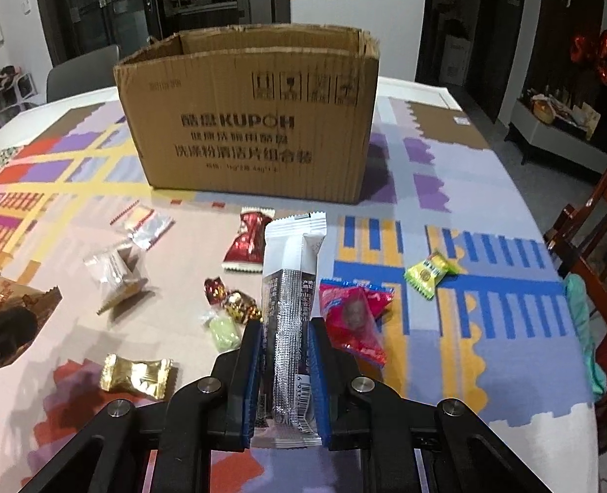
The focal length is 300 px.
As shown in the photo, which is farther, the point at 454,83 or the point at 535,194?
the point at 454,83

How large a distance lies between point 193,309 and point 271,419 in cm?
14.9

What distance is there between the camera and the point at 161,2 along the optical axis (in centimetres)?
107.6

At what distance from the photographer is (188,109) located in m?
0.227

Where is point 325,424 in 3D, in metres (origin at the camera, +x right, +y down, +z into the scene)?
(0.006, 0.045, 0.067)

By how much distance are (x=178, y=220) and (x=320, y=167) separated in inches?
5.73

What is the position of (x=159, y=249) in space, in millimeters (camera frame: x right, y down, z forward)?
(-131, 3, 254)

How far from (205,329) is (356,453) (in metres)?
0.135

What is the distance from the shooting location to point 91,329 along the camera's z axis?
0.647ft

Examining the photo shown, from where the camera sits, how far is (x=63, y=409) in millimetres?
149

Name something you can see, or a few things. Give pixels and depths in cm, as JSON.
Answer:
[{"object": "red packet", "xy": [353, 314], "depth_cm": 18.2}, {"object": "yellow-green candy", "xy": [429, 273], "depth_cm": 22.9}, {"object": "long silver-and-white snack bar", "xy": [292, 314], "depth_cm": 10.7}, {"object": "pale green candy", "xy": [223, 332], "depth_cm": 19.9}, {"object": "dark foil-wrapped candy", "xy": [233, 300], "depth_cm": 20.4}, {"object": "small gold candy", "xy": [137, 376], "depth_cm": 17.1}]

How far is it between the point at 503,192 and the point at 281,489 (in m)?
0.386

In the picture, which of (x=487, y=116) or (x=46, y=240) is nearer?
(x=46, y=240)

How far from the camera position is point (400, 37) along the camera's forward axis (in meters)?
1.059

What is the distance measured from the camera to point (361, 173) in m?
0.262

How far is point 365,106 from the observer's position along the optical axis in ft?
0.692

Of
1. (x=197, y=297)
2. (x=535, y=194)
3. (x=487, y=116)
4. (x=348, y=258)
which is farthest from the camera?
(x=487, y=116)

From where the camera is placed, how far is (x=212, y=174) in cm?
28.3
